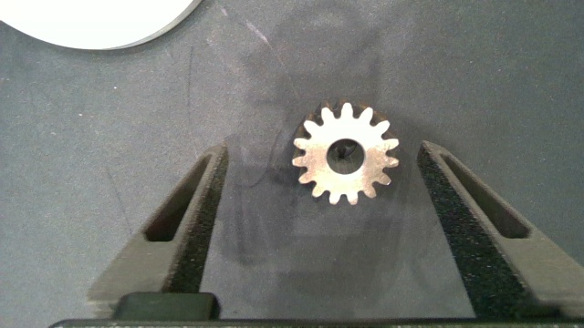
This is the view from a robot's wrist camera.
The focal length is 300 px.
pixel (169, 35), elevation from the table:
0.0 centimetres
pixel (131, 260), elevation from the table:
8.1 centimetres
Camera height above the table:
13.8 centimetres
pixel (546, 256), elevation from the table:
7.4 centimetres
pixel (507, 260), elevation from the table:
7.6 centimetres
